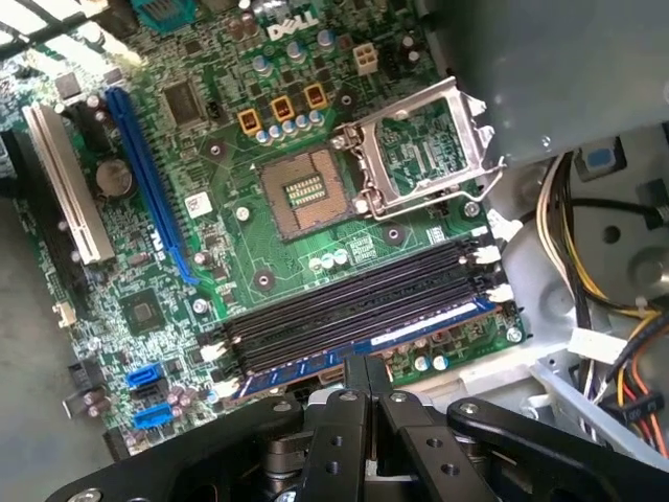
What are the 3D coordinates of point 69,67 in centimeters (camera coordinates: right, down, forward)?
(-14.5, -10.3, 22.2)

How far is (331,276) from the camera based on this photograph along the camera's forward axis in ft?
0.74

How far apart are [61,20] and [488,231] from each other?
0.25 m

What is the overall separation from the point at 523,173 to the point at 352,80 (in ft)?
0.35

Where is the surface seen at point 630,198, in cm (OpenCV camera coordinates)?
(16.3, -3.2, 22.5)

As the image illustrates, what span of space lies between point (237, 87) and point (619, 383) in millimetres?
242

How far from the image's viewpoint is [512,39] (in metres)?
0.15

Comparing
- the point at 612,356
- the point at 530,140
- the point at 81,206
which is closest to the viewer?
the point at 530,140

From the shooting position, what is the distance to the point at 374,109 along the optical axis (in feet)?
0.71

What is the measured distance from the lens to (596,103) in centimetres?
11.7

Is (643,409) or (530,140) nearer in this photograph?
(530,140)

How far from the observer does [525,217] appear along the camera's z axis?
0.22 metres

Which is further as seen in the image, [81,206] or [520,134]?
[81,206]

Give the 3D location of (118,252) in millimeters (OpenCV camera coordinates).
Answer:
(-122, -2, 230)

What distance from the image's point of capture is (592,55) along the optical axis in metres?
0.11

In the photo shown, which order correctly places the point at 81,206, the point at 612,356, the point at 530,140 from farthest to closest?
the point at 81,206
the point at 612,356
the point at 530,140

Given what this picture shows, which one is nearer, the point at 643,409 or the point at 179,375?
the point at 643,409

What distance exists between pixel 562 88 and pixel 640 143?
132 mm

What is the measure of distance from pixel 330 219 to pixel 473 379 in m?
0.12

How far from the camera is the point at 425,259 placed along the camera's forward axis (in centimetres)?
21.8

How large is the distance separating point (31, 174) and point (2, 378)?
0.11m

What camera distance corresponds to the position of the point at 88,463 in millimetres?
222

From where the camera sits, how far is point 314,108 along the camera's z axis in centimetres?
21.3
